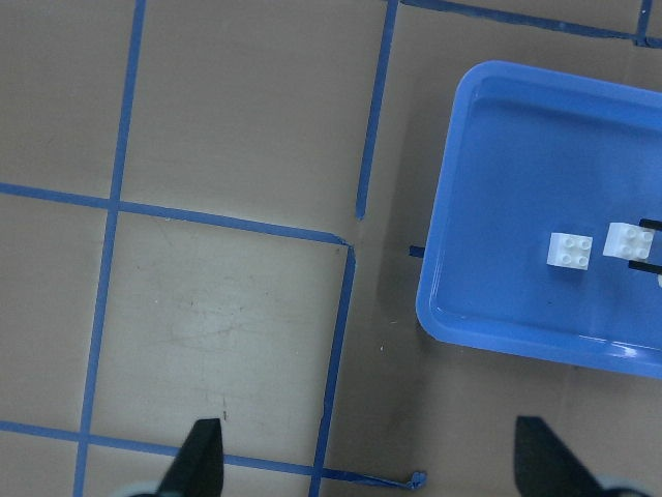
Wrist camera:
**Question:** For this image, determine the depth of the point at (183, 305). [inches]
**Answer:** 18.9 in

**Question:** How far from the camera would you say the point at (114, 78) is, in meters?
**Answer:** 0.465 m

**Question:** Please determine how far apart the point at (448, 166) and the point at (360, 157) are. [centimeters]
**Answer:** 8.6 cm

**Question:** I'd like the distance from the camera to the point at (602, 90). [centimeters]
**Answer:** 43.8 cm

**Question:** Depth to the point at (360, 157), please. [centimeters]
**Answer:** 47.3 cm

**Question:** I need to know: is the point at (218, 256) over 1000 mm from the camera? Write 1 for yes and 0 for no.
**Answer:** 0

